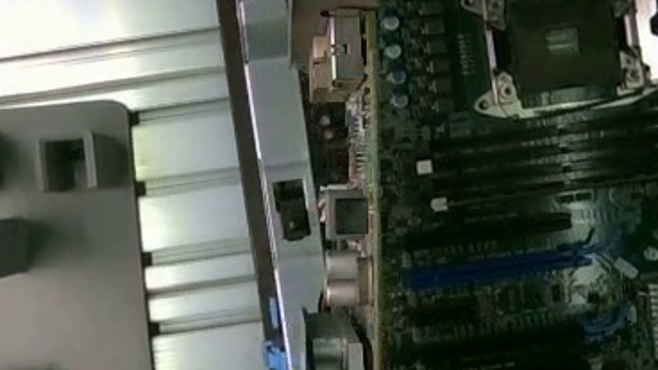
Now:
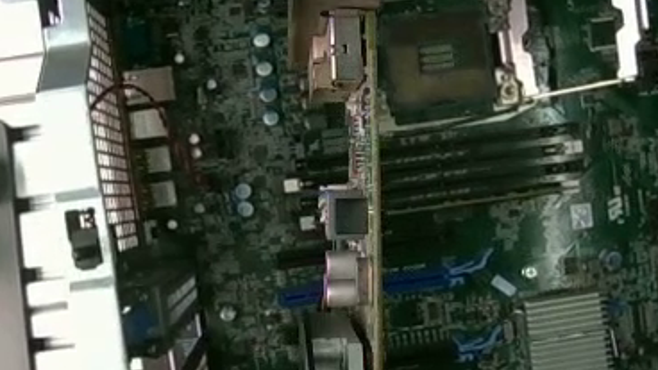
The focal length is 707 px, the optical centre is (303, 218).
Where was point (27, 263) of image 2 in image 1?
[145, 247]
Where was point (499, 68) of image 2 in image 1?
[624, 52]
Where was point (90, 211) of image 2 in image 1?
[298, 182]
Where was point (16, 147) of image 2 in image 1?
[134, 131]
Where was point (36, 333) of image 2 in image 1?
[153, 317]
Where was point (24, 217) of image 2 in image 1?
[142, 201]
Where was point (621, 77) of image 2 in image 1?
out of view
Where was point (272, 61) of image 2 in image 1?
[401, 44]
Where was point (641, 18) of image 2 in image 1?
out of view
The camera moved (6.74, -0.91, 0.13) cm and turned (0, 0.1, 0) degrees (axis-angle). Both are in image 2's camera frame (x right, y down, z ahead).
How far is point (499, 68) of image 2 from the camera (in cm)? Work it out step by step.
In image 1: (624, 52)
Lens distortion: small
With the camera's turn undone = (624, 52) rotated by (0, -0.1, 0) degrees = (623, 52)
Shift in x = 623 - 499 = 124 px
Pixels from centre = 623 - 303 = 320 px
Depth = (focal length * move right - pixels from centre * move ahead) / shift = (707 * 6.74 - 320 * 0.13) / 124 = (4765.18 - 41.6) / 124 = 4723.58 / 124 = 38.1 cm
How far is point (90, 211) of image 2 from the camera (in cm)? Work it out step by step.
In image 1: (298, 182)
Lens distortion: small
With the camera's turn undone = (298, 182) rotated by (0, -0.1, 0) degrees = (297, 182)
Shift in x = 297 - 90 = 207 px
Pixels from centre = 297 - 303 = -6 px
Depth = (focal length * move right - pixels from centre * move ahead) / shift = (707 * 6.74 - (-6) * 0.13) / 207 = (4765.18 - (-0.78)) / 207 = 4765.96 / 207 = 23.0 cm
